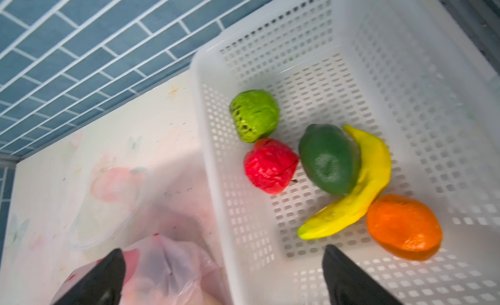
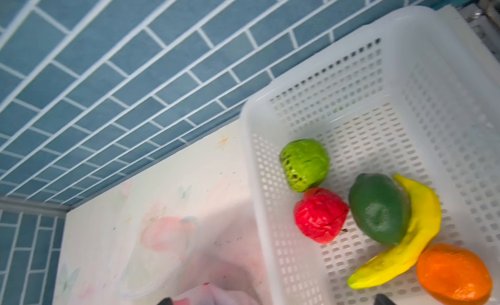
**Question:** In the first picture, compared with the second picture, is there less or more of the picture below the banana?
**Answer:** more

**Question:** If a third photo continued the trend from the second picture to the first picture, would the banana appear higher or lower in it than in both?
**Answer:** higher

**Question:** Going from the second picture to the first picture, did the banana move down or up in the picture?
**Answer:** up

